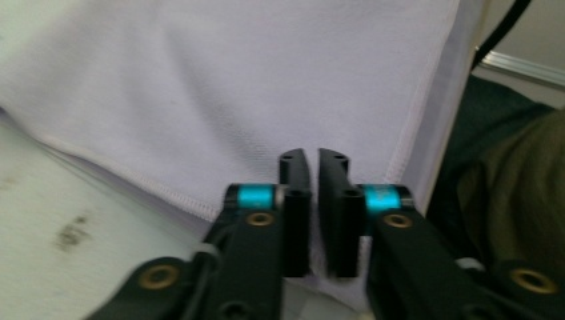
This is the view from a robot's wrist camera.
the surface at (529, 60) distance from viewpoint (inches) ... 42
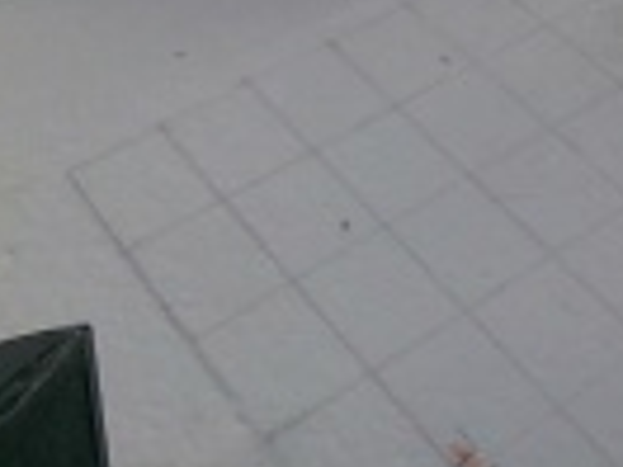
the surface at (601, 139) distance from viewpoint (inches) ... 8
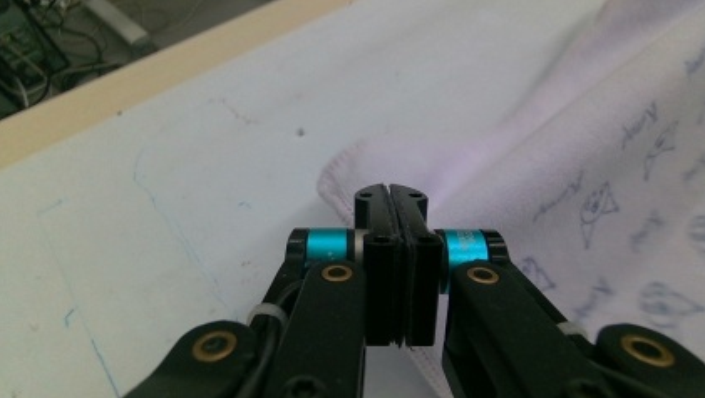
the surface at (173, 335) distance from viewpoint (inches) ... 6
